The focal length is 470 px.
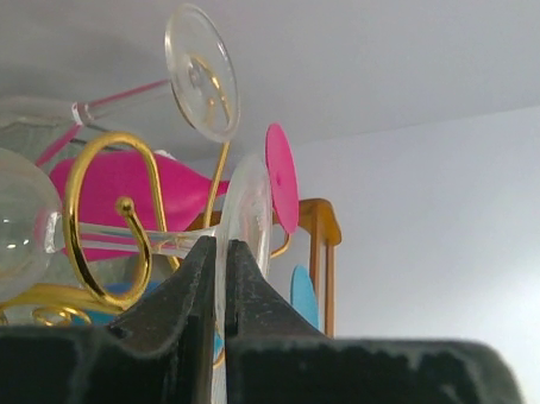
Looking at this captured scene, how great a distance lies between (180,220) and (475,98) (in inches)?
20.78

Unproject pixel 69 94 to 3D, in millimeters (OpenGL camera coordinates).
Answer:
(-233, 125, -525)

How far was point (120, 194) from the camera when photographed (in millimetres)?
318

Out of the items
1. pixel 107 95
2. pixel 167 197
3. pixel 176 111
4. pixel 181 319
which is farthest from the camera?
pixel 176 111

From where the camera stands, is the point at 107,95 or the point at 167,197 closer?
the point at 167,197

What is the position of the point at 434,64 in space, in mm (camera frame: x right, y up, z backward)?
(191, 159, -545)

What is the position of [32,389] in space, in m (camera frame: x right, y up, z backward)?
(-0.016, -0.013, -0.031)

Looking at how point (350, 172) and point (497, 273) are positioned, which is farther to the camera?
point (350, 172)

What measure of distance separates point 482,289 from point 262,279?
72.2 centimetres

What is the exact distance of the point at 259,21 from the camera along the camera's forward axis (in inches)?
15.89

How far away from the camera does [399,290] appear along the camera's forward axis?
0.775 metres

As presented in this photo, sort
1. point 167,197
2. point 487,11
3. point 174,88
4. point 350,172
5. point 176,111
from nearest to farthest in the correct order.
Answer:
point 174,88 < point 167,197 < point 487,11 < point 176,111 < point 350,172

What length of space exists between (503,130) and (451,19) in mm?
369

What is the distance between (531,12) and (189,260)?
18.03 inches

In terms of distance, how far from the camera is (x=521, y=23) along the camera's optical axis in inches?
18.08

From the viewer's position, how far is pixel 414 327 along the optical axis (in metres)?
0.763

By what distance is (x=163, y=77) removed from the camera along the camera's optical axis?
20.17 inches

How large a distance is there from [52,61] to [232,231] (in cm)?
37.5

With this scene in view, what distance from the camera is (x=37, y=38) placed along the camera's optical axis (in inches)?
15.06

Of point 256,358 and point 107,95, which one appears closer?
point 256,358

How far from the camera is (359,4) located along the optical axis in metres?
0.389

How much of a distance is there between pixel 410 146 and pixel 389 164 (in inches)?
1.77

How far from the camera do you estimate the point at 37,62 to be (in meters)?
0.430
